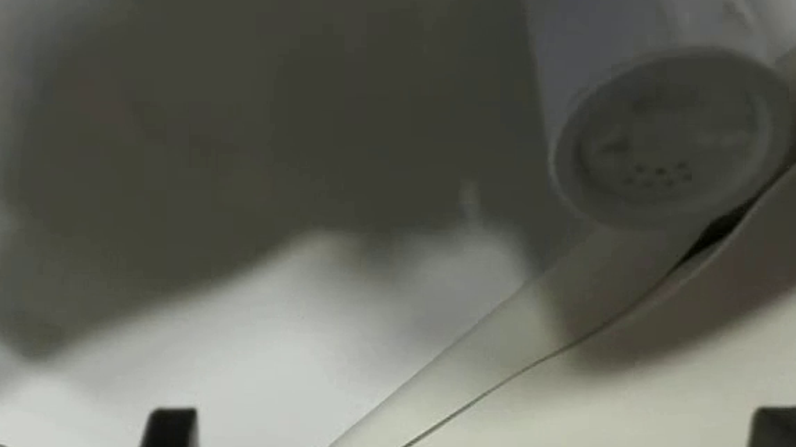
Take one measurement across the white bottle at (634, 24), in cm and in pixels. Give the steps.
Real size ~ 4.0 cm
Edge pixels: (529, 42), (749, 5)
Size in the image = sqrt((749 - 529)**2 + (42 - 5)**2) = 223 px
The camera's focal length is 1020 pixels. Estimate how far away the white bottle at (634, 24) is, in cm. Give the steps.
Distance from the camera = focal length * real size / size in the image = 1020 * 4.0 / 223 = 18.3 cm
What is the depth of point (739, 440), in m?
0.39
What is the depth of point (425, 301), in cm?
34.1
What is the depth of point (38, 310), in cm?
35.6
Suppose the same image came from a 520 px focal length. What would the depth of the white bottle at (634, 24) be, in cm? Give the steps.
Distance from the camera = focal length * real size / size in the image = 520 * 4.0 / 223 = 9.3 cm
